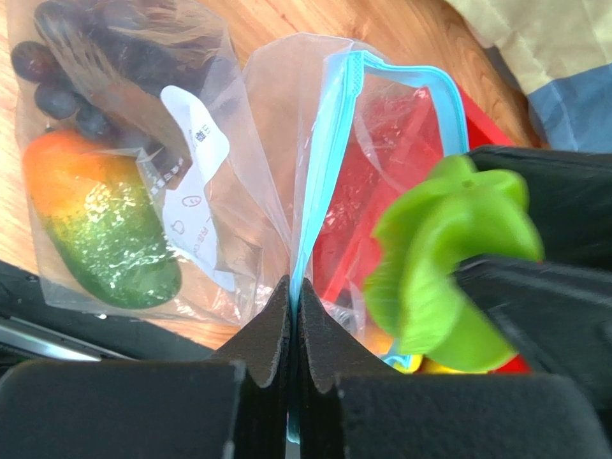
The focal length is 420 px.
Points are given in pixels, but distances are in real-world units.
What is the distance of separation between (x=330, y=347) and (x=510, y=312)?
5.6 centimetres

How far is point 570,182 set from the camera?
0.13 m

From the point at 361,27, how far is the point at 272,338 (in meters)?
0.33

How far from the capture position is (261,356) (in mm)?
80

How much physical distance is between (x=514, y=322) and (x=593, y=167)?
5.7cm

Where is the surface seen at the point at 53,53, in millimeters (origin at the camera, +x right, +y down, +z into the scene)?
(-146, -102, 235)

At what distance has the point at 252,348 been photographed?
0.08 meters

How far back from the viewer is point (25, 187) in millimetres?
245

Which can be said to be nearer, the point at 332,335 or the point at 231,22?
the point at 332,335

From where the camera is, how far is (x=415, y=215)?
0.438 ft

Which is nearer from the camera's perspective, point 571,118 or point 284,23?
point 284,23

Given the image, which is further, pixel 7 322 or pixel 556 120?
pixel 556 120

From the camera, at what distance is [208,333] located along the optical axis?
34.2 cm

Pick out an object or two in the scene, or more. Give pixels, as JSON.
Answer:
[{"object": "blue-green zip strip", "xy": [320, 163]}, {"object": "orange-to-green toy mango", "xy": [101, 230]}]

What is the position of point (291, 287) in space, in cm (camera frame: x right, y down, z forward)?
(-0.5, 1.8, 12.8)

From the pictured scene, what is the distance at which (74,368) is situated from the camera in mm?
33

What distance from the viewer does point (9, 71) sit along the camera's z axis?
23.5 centimetres

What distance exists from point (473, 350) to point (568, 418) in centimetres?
11.1
